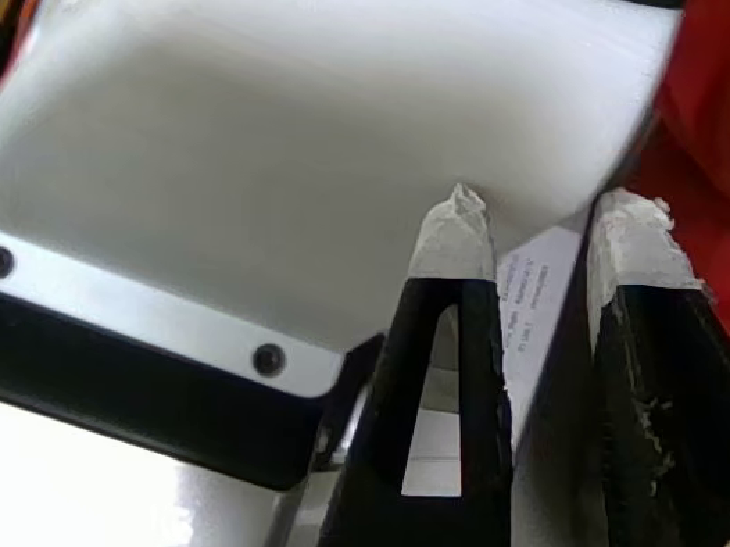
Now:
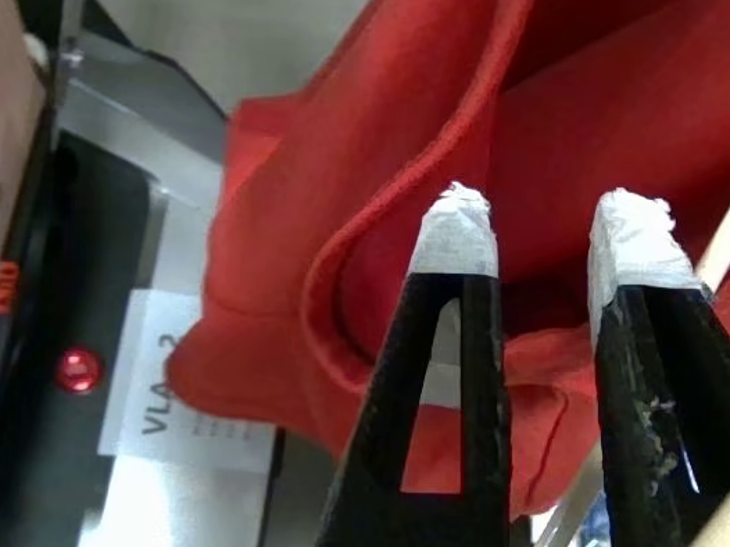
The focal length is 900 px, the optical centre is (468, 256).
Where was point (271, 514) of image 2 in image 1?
[528, 426]
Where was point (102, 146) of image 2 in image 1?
hidden
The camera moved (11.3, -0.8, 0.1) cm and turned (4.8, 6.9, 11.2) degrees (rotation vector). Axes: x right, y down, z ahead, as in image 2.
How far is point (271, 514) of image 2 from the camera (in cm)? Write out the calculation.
Same point in image 1: (528, 426)
Lens distortion: small
Corrected for the turn = (528, 426) rotated by (-4.8, -6.9, -11.2) degrees = (460, 500)
Shift in x = 460 − 271 = 189 px
Pixels from centre = 460 − 468 = -8 px
Depth = (focal length × move right − pixels from centre × move ahead) / shift = (900 × 11.3 − (-8) × 0.1) / 189 = (10170 − (-0.8)) / 189 = 10170.8 / 189 = 53.8 cm
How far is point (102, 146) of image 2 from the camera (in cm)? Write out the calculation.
Same point in image 1: hidden, so can't triangulate
Depth ≈ 56.5 cm
